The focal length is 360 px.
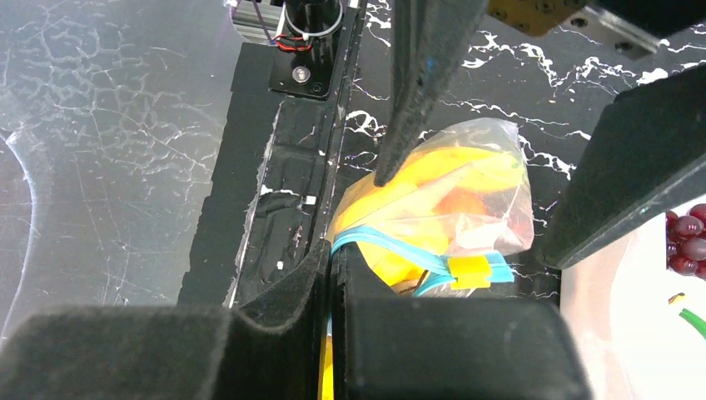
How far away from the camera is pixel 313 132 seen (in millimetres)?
405

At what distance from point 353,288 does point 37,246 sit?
44.0 cm

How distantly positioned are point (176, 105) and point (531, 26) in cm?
38.5

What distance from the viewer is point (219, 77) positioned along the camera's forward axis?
41.5 centimetres

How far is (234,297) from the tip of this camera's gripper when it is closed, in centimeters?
25.6

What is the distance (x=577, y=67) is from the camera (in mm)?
424

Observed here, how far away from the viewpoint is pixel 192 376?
1.16 inches

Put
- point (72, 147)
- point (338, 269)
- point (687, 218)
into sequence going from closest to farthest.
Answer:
point (338, 269) < point (687, 218) < point (72, 147)

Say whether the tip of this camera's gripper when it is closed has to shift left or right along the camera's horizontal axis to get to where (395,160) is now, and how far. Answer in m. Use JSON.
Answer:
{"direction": "right", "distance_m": 0.022}

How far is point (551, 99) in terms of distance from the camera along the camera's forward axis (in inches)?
16.38

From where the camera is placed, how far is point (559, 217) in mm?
147

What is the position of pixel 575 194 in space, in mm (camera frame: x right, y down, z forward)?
(89, -4, 143)

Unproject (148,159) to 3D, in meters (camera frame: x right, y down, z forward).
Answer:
(-0.226, -0.049, 0.395)

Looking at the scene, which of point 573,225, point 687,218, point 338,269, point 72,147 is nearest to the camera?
point 338,269

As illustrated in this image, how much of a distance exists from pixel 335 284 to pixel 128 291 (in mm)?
360

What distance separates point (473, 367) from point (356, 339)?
0.01 meters

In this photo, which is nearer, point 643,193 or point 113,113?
point 643,193

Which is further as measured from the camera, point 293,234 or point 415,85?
point 293,234

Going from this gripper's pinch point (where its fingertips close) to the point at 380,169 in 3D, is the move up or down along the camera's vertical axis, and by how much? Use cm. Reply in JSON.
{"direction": "up", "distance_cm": 2.9}

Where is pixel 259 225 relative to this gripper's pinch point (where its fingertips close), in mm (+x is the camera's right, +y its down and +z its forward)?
(-91, 6, 232)

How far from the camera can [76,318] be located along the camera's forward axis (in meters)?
0.03

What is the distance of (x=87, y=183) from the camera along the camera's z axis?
1.281 ft

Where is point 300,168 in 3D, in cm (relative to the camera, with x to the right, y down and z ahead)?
(-5.8, -3.8, 39.7)

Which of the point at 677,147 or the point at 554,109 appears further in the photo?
the point at 554,109

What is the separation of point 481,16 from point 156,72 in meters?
0.43

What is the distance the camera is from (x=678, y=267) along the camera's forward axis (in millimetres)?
337
